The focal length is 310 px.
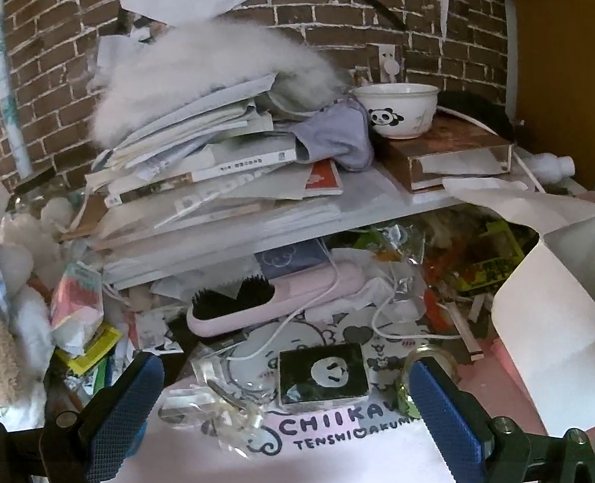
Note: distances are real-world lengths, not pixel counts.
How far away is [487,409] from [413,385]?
0.606ft

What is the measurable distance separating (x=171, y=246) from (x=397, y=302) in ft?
0.835

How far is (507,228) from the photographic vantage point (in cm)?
36.0

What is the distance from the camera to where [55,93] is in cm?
45.0

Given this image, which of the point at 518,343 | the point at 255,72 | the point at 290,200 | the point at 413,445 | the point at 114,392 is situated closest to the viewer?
the point at 114,392

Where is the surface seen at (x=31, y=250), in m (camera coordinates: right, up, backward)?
(-0.378, -0.002, -0.317)

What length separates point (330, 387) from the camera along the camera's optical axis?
0.742 ft

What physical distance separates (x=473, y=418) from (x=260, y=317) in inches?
9.96

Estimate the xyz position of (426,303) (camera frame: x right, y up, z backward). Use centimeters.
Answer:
(14.4, -6.6, -31.6)

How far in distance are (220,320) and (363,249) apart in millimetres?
191

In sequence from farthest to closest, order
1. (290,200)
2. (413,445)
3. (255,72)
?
(255,72)
(290,200)
(413,445)

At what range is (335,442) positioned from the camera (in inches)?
7.97

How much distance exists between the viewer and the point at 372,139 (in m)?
0.391

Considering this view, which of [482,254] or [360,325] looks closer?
[360,325]

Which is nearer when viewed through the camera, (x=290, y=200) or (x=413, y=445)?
(x=413, y=445)

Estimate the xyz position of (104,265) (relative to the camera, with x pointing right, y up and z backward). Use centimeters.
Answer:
(-23.3, -2.5, -31.9)

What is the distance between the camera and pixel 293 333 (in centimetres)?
30.2

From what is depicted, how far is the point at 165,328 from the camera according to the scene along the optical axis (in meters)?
0.311

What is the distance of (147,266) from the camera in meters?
0.316

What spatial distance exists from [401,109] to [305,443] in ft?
1.158

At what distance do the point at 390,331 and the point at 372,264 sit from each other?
88mm

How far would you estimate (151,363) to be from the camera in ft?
0.310

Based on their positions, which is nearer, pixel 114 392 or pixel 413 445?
pixel 114 392
